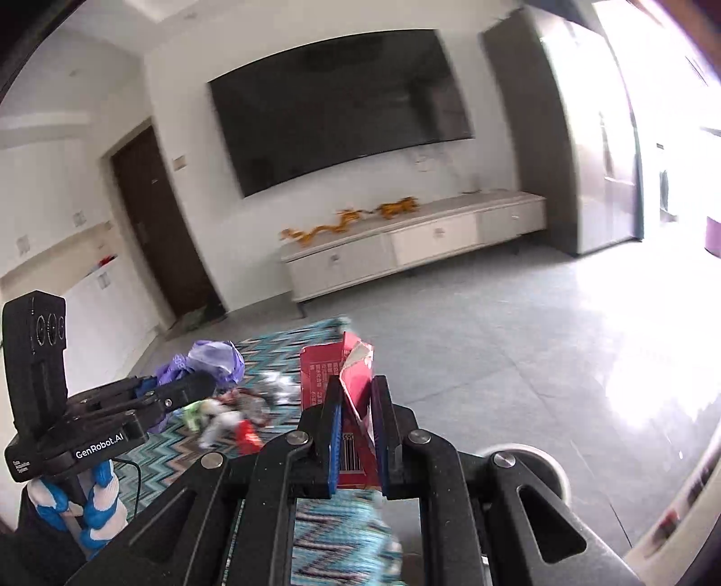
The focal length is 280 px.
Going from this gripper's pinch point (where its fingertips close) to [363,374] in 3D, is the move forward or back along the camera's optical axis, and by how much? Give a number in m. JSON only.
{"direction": "back", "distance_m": 0.019}

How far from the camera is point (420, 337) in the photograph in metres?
1.243

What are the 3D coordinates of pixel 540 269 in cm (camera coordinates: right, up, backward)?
(113.7, 27.5, -142.0)

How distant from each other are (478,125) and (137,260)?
3205 mm

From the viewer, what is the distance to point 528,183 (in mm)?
1609

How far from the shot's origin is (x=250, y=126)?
1.313 meters

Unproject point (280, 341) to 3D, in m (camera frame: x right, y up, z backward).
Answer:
(-0.168, -0.061, -0.604)

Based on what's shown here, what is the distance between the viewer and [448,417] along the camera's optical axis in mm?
841

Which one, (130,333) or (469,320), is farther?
(130,333)

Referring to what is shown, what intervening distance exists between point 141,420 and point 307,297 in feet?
5.111

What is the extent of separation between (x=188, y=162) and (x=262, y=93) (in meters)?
0.670

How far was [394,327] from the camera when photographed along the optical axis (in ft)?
4.489

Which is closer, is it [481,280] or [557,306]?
[557,306]

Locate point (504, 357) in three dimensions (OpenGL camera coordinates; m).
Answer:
(0.583, -0.172, -0.976)

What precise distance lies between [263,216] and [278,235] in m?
0.163

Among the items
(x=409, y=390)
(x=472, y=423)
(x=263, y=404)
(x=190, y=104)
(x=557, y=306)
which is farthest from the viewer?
(x=190, y=104)

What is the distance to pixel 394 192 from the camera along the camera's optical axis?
168.1 centimetres

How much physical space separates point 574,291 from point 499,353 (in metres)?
0.670

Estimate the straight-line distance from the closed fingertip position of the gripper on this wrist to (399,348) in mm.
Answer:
1115

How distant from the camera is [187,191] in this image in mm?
1505

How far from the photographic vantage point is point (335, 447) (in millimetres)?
72

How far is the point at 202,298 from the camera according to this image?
2.488m

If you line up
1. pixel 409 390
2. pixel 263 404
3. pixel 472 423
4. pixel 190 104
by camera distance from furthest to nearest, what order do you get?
1. pixel 190 104
2. pixel 409 390
3. pixel 472 423
4. pixel 263 404

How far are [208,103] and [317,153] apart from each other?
874mm

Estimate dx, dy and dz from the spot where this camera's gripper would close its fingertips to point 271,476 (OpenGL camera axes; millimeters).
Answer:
(-21, -2, 74)

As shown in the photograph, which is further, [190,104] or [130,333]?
[130,333]

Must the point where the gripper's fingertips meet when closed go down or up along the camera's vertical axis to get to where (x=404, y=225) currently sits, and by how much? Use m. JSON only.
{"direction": "up", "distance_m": 0.540}
